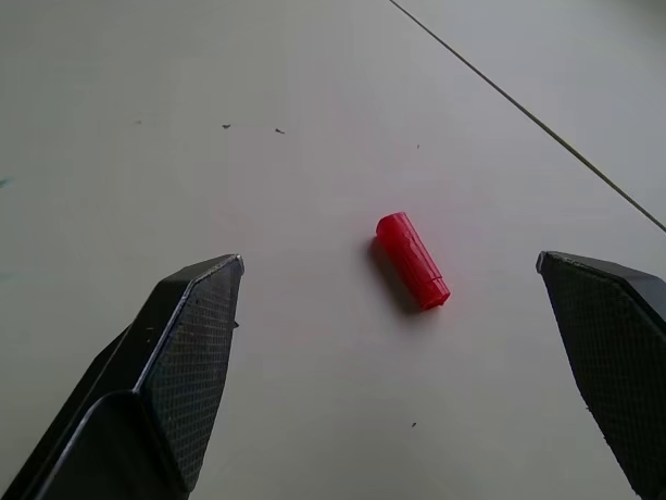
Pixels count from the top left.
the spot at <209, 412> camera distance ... 76 mm.
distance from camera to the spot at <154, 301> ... 69 mm.
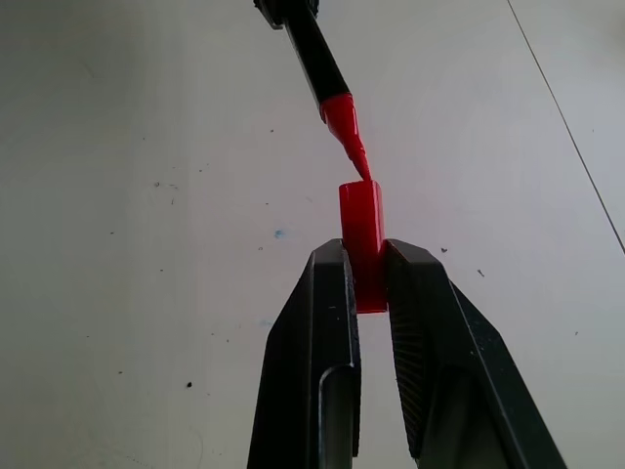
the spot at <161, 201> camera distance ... 164 mm.
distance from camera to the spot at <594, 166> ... 244 mm.
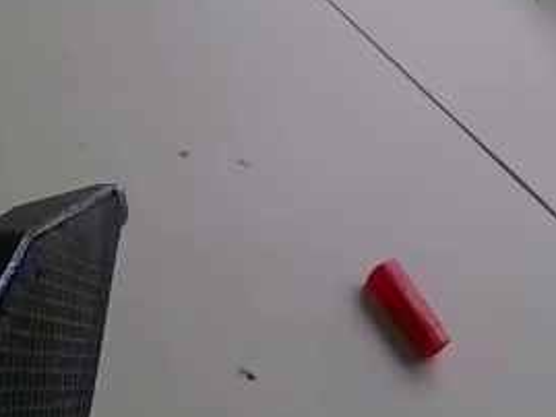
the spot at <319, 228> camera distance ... 277 mm.
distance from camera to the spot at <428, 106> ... 350 mm.
